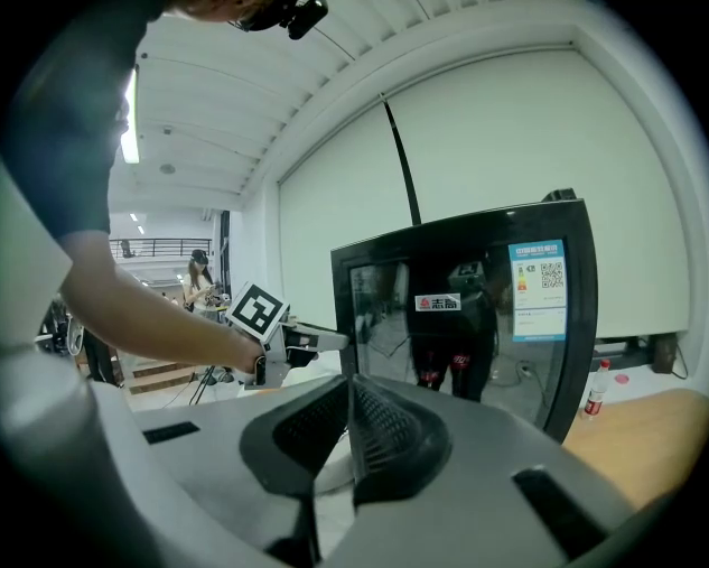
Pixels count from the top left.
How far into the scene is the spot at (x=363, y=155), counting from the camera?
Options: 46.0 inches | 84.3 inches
46.0 inches
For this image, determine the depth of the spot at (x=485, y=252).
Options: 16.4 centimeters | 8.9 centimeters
16.4 centimeters
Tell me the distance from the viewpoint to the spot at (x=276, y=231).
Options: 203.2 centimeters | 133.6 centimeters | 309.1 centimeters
203.2 centimeters
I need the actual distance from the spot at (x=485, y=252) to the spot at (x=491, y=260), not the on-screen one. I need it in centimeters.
1.1 centimeters
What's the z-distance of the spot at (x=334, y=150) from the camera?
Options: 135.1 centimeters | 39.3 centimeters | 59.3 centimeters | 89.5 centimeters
135.1 centimeters
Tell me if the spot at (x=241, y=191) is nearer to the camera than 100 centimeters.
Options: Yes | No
No
